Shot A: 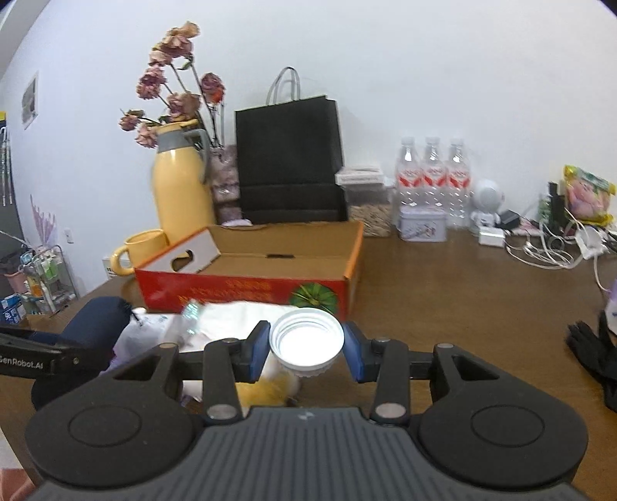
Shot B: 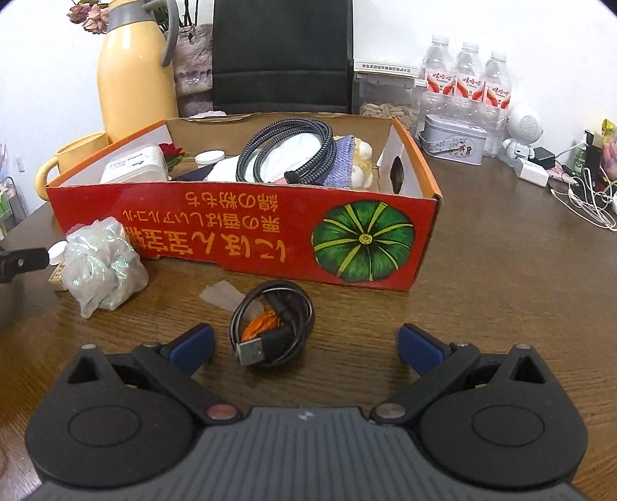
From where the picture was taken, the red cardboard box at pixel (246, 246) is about 17.9 cm away.
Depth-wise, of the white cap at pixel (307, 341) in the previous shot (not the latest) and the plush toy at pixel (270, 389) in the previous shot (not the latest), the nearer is the white cap.
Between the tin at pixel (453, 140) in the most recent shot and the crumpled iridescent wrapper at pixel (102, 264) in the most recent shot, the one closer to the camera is the crumpled iridescent wrapper.
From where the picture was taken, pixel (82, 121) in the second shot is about 65.6 cm away.
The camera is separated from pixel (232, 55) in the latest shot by 41.3 cm.
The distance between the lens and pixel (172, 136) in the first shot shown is 55.0 cm.
